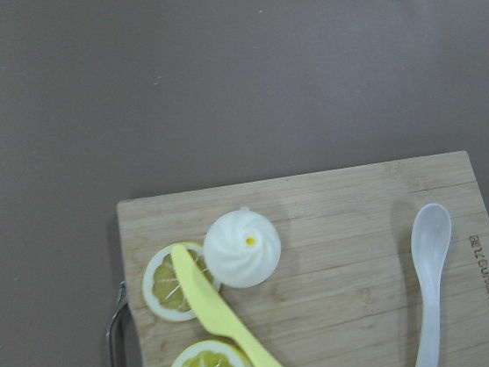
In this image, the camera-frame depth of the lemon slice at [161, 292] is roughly 12.1 inches.
